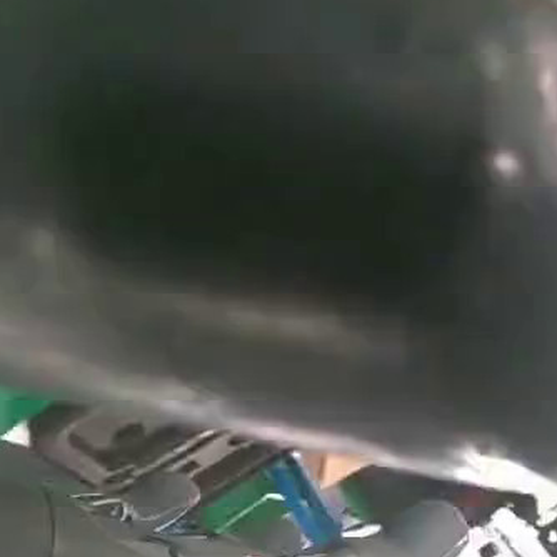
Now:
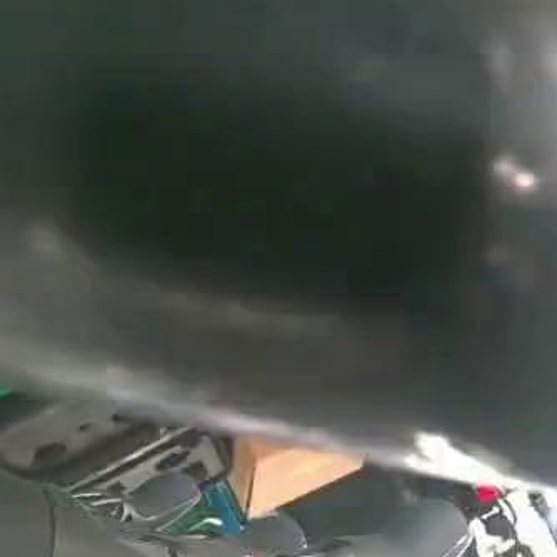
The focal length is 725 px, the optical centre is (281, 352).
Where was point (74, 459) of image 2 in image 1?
[153, 437]
